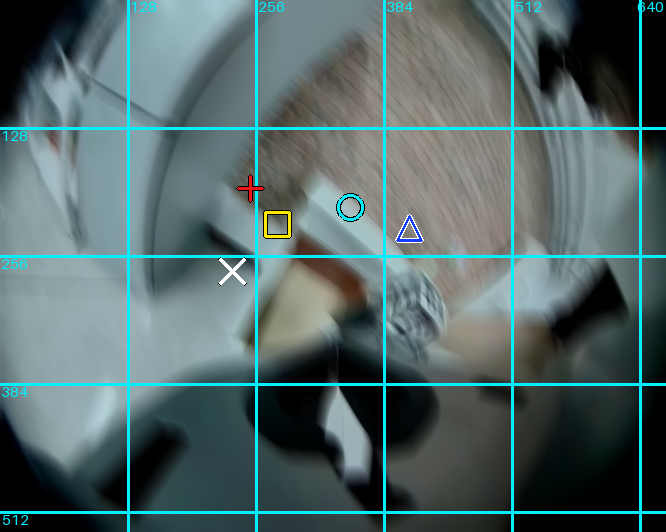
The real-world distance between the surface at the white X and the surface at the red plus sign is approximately 538 mm.
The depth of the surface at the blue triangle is 1040 mm.
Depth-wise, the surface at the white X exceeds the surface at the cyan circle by 154 mm.
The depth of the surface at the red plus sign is 817 mm.
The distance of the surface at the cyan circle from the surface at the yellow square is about 489 mm.
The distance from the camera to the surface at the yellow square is 959 mm.
